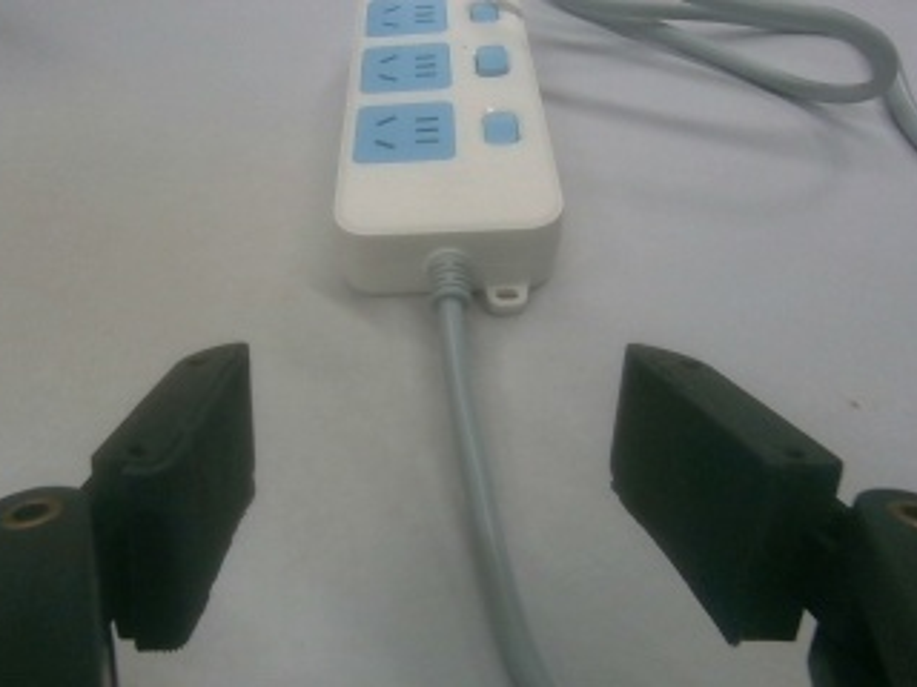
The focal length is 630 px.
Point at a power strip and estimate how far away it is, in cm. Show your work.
Position in the image: (445, 153)
Edges: (342, 156), (551, 156)
Span in the image = 551 - 342 = 209 px
Actual span ≈ 6.9 cm
Distance = focal length * actual span / span in the image = 630 * 6.9 / 209 = 20.8 cm
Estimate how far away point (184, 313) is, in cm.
21.4
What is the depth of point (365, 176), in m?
0.203
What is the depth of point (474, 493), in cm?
16.2
